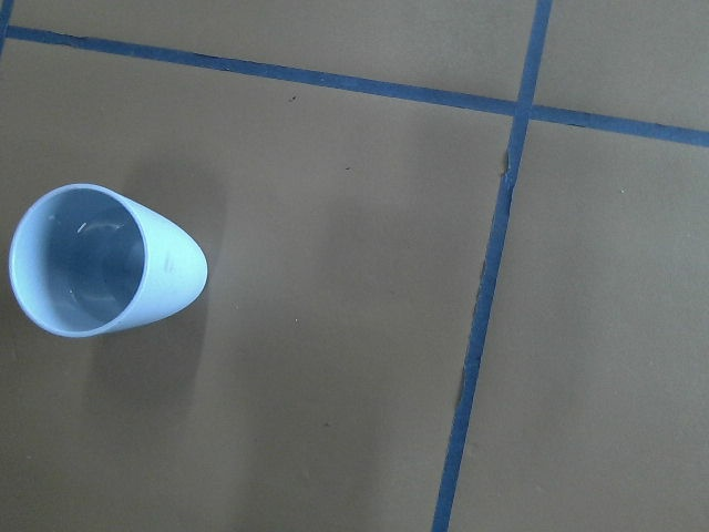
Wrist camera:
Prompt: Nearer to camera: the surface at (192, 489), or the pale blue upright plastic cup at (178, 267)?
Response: The pale blue upright plastic cup at (178, 267).

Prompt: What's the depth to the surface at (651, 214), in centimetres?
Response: The depth is 33.2 centimetres.

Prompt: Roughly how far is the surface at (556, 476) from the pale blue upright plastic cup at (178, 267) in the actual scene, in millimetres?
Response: Around 270 millimetres, point to point.

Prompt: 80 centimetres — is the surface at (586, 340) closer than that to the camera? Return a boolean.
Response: True

